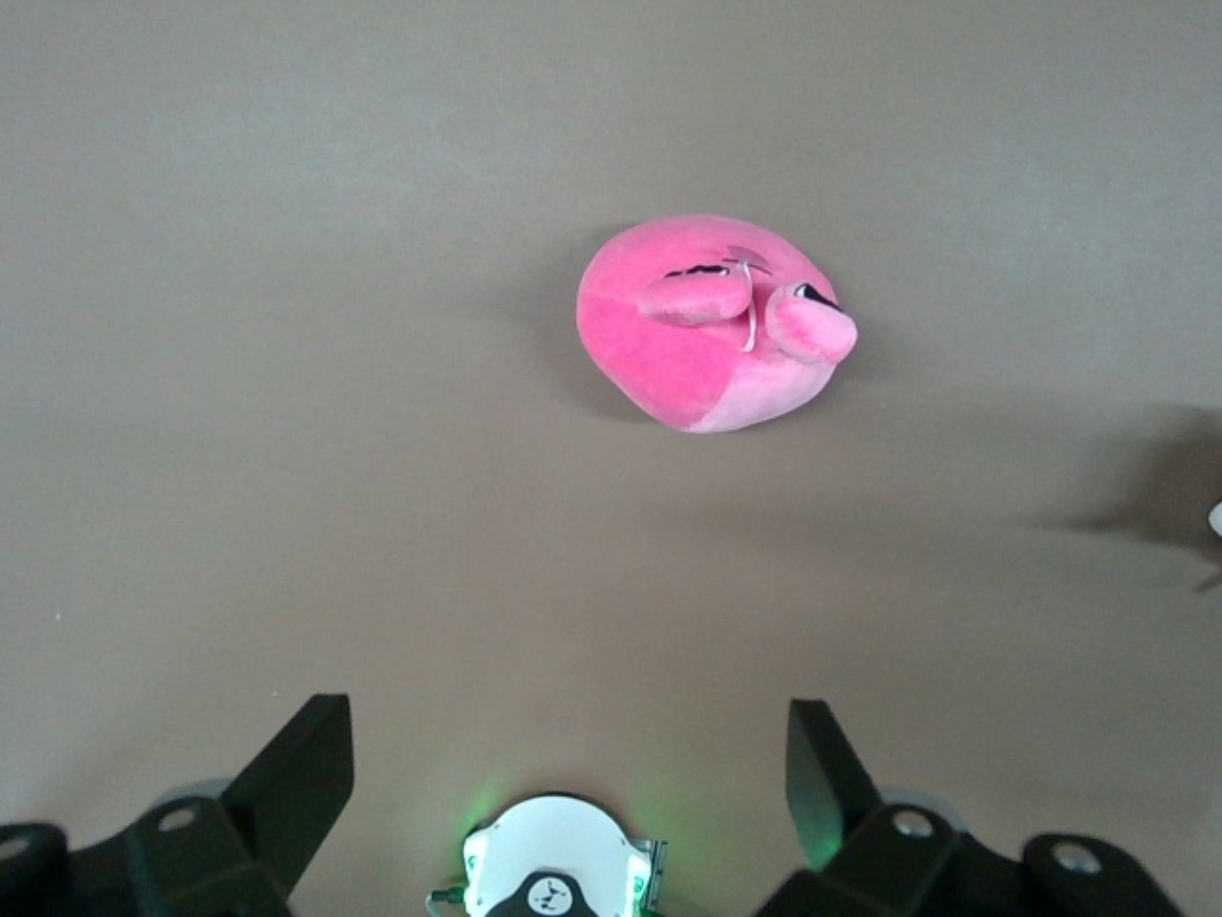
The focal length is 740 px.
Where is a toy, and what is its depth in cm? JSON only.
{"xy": [711, 319], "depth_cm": 42.0}
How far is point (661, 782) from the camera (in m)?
0.701
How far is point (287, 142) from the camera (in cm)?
56.7
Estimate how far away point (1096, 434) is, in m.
0.595
